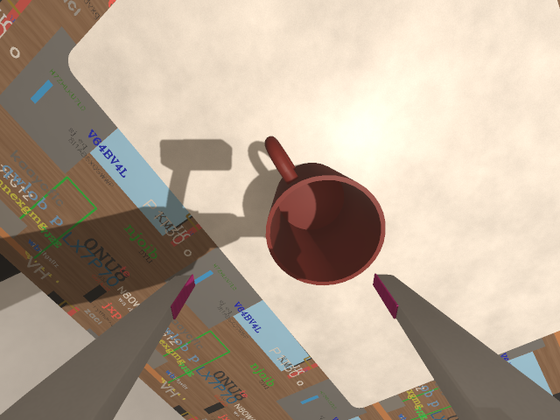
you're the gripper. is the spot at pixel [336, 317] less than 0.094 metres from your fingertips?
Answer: No
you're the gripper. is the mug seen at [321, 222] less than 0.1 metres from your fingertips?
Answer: No
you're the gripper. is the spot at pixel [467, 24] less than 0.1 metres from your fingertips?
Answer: No
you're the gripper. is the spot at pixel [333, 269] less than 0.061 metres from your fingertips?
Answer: No
